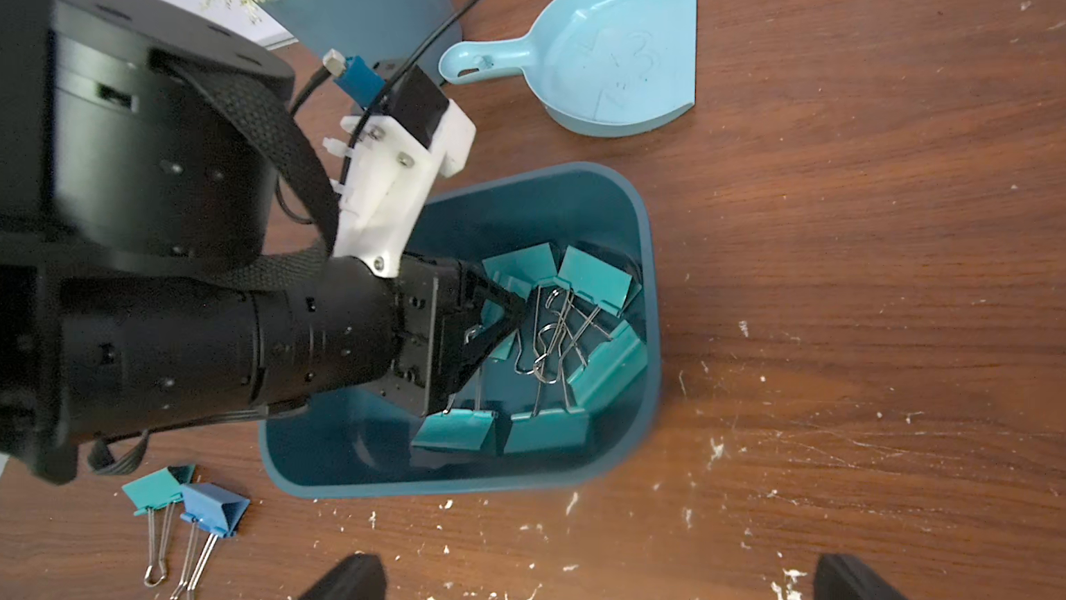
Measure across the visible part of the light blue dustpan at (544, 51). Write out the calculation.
Physical span ≈ 20.1 cm
Edge pixels: (446, 51), (695, 51)
Apparent span = 695 − 446 = 249 px
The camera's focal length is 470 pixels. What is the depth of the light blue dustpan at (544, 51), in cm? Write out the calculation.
Depth = focal length × physical span ÷ apparent span = 470 × 20.1 ÷ 249 = 37.9 cm
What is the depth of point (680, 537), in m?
0.25
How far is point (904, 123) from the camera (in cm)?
28.7
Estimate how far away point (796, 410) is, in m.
0.25
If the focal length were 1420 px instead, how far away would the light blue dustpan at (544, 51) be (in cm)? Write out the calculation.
Depth = focal length × physical span ÷ apparent span = 1420 × 20.1 ÷ 249 = 114.6 cm
